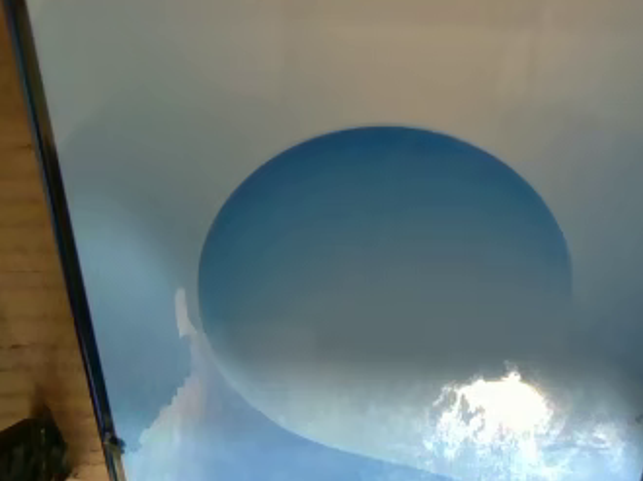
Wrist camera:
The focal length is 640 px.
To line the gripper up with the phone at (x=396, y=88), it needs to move 0.2 in to the right.
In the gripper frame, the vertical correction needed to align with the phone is 2.2 in up.
